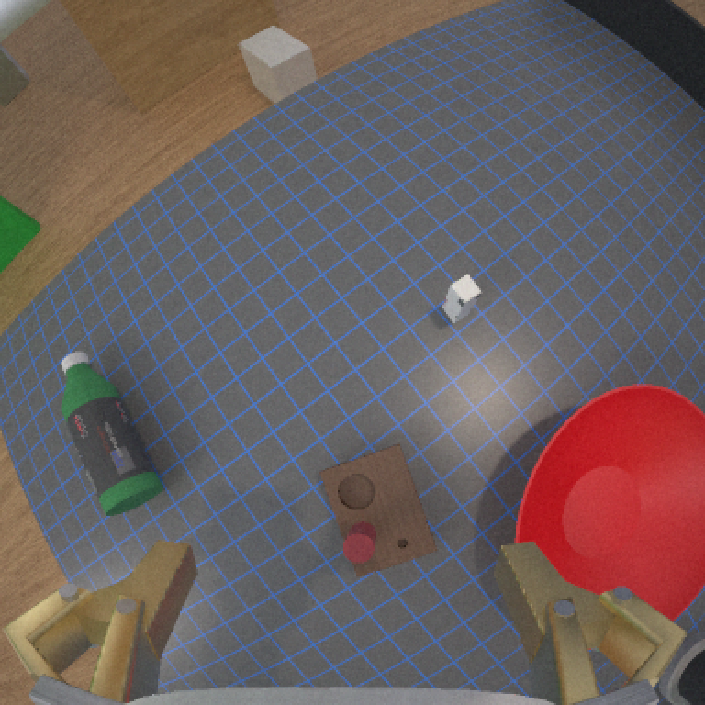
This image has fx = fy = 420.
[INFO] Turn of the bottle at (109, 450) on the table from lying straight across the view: 56°
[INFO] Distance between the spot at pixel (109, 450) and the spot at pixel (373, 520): 23 centimetres
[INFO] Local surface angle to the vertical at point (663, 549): 49°
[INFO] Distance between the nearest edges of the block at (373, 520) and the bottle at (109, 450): 15 centimetres
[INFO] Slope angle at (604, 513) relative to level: 0°
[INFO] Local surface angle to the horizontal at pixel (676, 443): 45°
